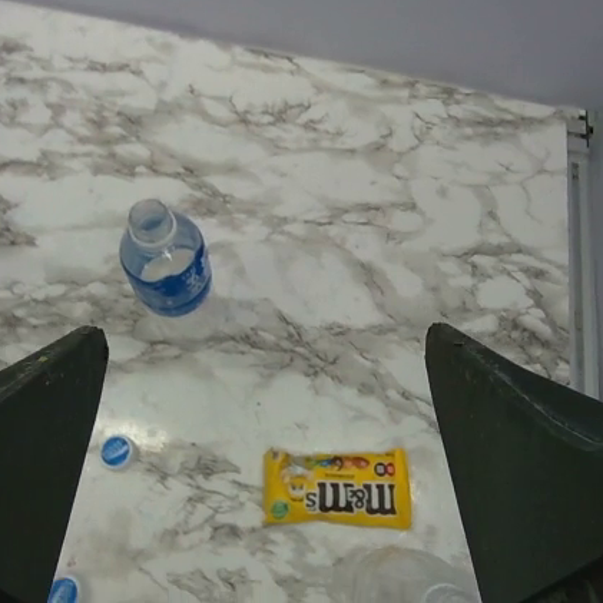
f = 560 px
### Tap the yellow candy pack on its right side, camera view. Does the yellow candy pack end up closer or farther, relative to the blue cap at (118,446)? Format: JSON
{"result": "closer"}

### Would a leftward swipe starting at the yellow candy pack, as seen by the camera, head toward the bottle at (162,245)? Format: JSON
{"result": "yes"}

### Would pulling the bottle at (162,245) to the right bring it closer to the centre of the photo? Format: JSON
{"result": "yes"}

